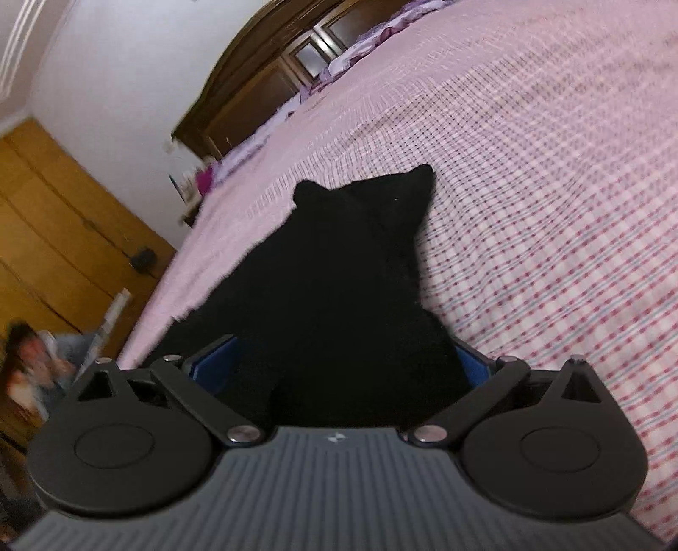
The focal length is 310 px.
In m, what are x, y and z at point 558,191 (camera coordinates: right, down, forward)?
(0.119, -0.040, 0.138)

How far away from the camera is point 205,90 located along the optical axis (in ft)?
5.84

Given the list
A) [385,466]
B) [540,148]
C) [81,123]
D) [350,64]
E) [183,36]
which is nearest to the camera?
[385,466]

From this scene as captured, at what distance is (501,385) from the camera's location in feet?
0.24

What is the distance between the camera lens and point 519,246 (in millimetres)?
139

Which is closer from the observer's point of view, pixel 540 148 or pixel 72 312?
pixel 540 148

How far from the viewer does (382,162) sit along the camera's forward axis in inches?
11.74

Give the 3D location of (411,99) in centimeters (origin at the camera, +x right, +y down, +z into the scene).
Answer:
(8.8, -19.8, 33.6)

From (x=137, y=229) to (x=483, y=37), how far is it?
2899mm

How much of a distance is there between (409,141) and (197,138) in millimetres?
2193

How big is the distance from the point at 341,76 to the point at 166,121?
1.54m

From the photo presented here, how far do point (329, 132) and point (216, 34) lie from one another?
5.815ft

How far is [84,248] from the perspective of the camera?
75.49 inches

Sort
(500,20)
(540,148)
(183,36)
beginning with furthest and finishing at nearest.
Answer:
(183,36), (500,20), (540,148)

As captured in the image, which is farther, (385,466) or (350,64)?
(350,64)

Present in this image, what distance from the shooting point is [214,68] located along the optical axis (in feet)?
5.55

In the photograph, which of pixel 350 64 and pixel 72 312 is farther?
pixel 72 312

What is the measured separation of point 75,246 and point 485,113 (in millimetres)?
2710

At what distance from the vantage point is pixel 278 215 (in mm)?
402

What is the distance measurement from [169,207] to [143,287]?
28.54 inches

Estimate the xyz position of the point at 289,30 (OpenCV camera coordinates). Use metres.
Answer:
(-0.297, -1.446, 1.543)

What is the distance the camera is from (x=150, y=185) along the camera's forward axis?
231.5 cm

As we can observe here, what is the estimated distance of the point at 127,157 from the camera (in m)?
2.14
